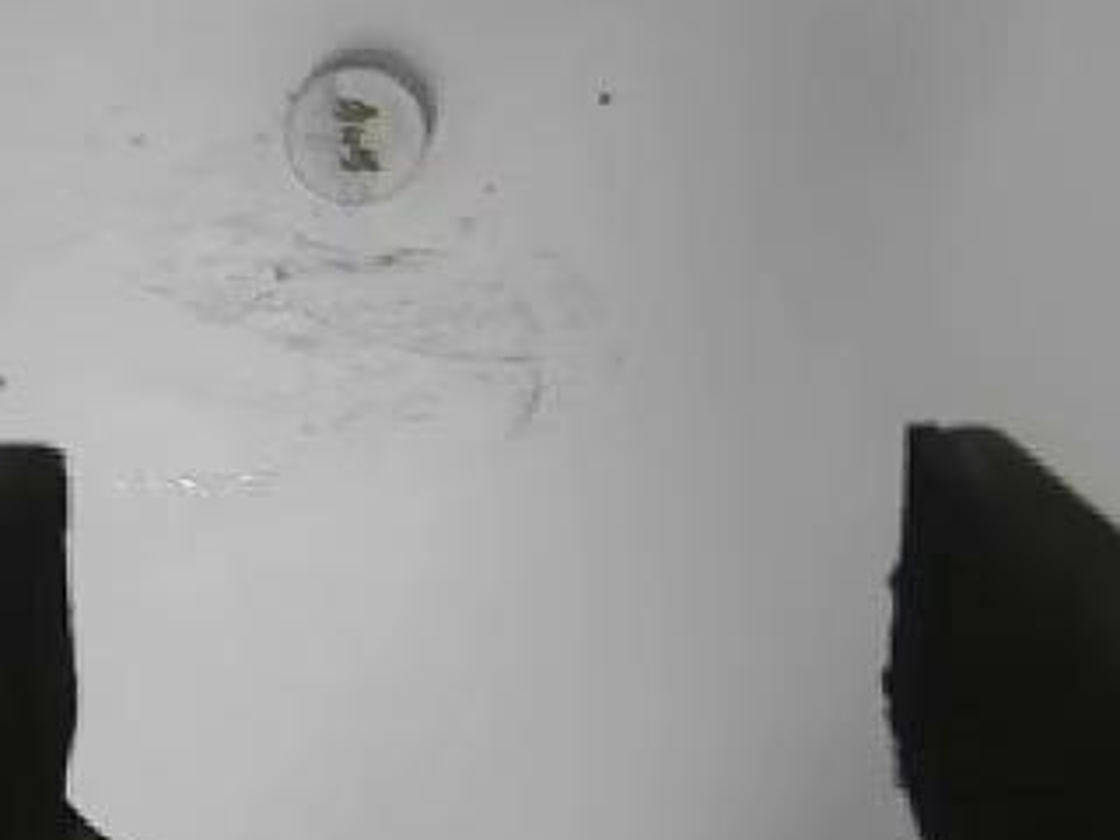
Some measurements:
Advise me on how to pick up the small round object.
Center the open fingers over it, lower them on either side, and close gently on its rim.
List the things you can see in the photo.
A small round clear or whitish disc with dark markings, two black gripper fingers, and a pale surface with smudges and specks.
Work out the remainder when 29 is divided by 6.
5
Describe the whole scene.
A small round, pale, see-through-looking object with dark markings sits on a light grey surface near the top of the view. The surface has dark scuffs, smudges and a few specks. Two black gripper fingers reach in from the lower left and lower right, with nothing between them.
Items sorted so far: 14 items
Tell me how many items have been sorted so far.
14 items
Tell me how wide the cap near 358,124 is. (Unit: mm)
31
